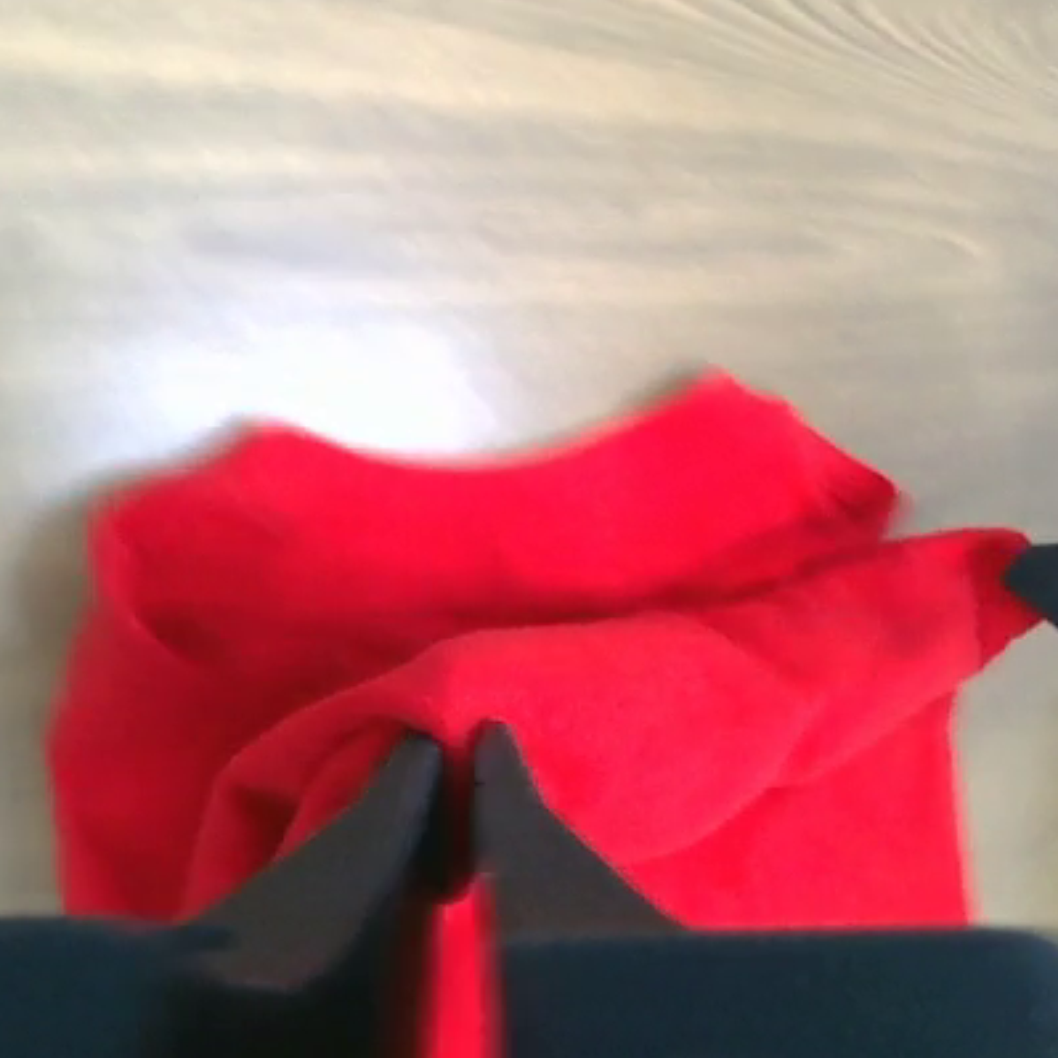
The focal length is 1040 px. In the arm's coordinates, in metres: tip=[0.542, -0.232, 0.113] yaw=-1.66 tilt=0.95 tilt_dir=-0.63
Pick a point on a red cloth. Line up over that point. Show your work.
Red cloth: pixel (298, 568)
Going straight down, the gripper lands at: (274, 679)
Gap right in the image ≈ 0.007 m
Gap up in the image ≈ 0.022 m
Image right, in the arm's axes = (cos(yaw), sin(yaw)) = (cos(-1.66), sin(-1.66)) = (-0.089, -0.996)
Image up, in the arm's axes = (-sin(yaw), cos(yaw)) = (0.996, -0.089)
Move = gap right · image right + gap up · image up = 0.007 · (-0.089, -0.996) + 0.022 · (0.996, -0.089) = (0.021, -0.009) m
Target = tip + move = (0.542, -0.232) + (0.021, -0.009) = (0.563, -0.241) m
Length of the move = √(0.021² + (-0.009)²) = 0.023 m
Already lined up (within 0.02 m)? 0.023 ≥ 0.02, so no
